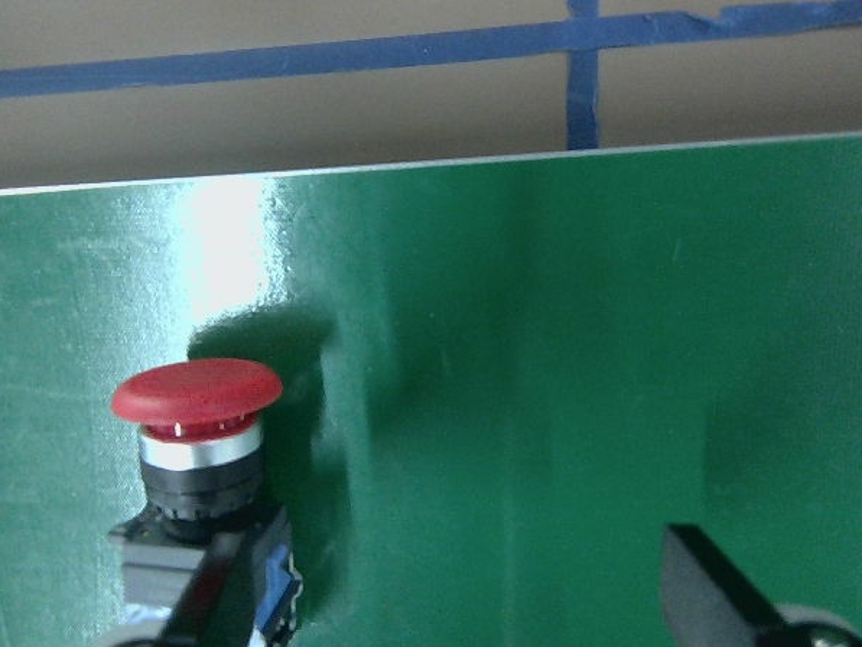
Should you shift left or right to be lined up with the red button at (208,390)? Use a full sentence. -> The red button at (208,390) is positioned to the gripper's left.
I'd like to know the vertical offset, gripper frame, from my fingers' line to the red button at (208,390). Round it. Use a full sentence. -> Seen from the wrist camera, the red button at (208,390) sits off the gripper axis vertically, at 4 cm up.
